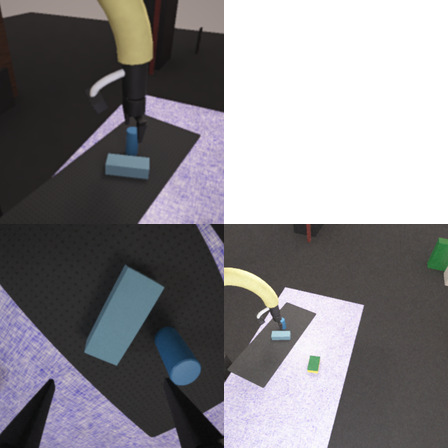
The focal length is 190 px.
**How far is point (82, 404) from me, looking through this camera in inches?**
11.4

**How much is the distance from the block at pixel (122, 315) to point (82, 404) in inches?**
6.9

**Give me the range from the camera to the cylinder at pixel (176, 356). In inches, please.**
6.8

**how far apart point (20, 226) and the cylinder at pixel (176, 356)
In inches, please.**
8.6

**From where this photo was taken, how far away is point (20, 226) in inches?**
6.6

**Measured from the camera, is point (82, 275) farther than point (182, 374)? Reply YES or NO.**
YES

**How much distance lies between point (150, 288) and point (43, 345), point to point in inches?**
6.1

